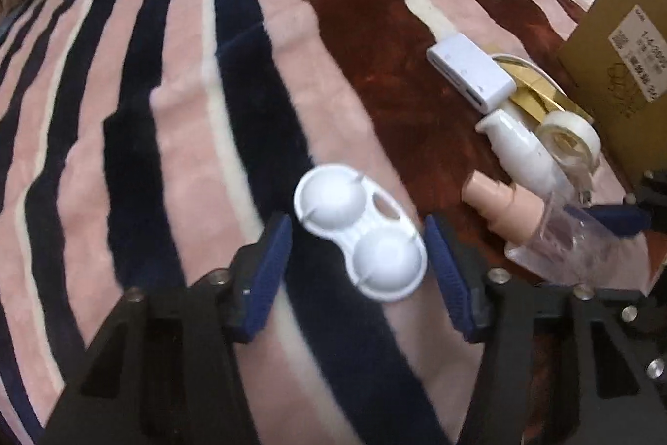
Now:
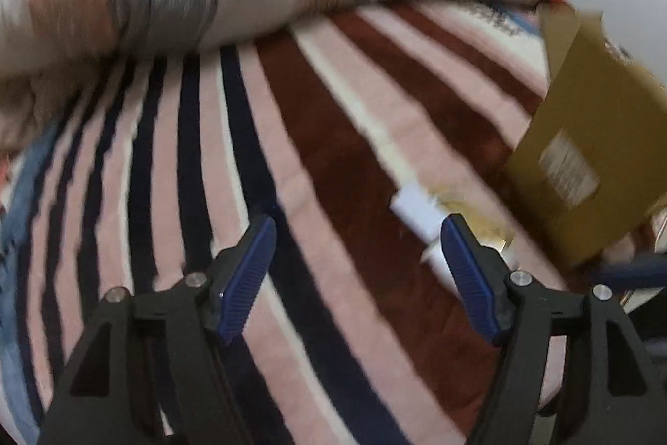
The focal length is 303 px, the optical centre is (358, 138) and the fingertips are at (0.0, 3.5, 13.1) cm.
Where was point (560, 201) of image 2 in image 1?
[635, 92]
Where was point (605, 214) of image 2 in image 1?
out of view
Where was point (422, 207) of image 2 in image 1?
[474, 62]
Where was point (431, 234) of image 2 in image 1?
[487, 100]
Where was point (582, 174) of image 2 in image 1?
[664, 59]
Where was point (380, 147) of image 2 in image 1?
out of view
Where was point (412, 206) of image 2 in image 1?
[459, 60]
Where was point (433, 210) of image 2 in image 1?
[490, 67]
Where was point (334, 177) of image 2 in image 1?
[347, 13]
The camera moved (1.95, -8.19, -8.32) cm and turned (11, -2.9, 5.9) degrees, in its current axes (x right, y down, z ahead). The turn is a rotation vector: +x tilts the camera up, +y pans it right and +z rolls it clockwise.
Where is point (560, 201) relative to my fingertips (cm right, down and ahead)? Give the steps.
Same point in image 1: (635, 92)
Lens distortion: too large to triangulate
Depth by eye ≈ 22.4 cm
Right of the camera ≈ 18.3 cm
Down from the camera ≈ 5.6 cm
Offset = (right, down, depth) − fingertips = (18.3, 5.6, 22.4) − (0.0, 3.5, 13.1) = (18.3, 2.1, 9.3) cm
Between the fingers? no
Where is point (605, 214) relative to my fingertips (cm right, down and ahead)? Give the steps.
Same point in image 1: out of view, so can't triangulate
Depth by eye ≈ 17.6 cm
Right of the camera ≈ 19.9 cm
Down from the camera ≈ 6.1 cm
Offset = (right, down, depth) − fingertips = (19.9, 6.1, 17.6) − (0.0, 3.5, 13.1) = (19.9, 2.6, 4.5) cm
Between the fingers? no
